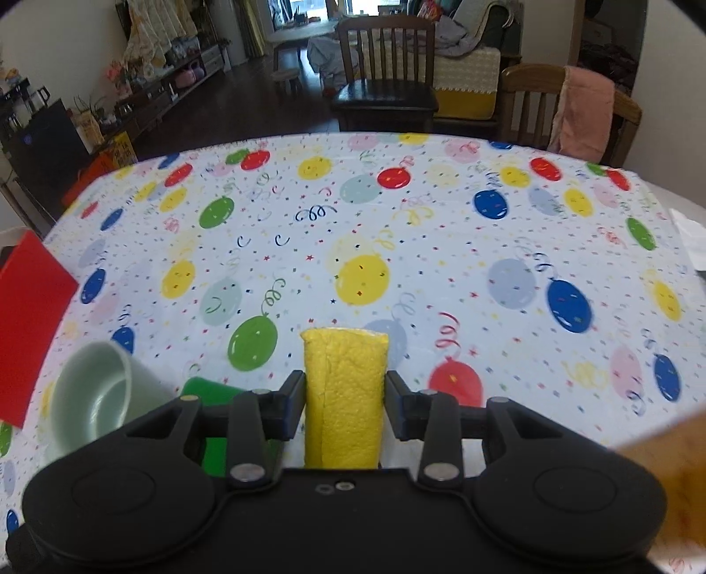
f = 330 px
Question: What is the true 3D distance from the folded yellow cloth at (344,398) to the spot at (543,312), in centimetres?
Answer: 18.4 centimetres

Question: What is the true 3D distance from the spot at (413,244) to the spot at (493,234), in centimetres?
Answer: 7.7 centimetres

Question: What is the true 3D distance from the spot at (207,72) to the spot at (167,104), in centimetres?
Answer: 91.0 centimetres

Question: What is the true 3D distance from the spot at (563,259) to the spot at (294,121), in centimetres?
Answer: 223.1 centimetres

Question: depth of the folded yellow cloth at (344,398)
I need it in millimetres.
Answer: 130 millimetres

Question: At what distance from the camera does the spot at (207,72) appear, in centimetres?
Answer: 287.2 centimetres

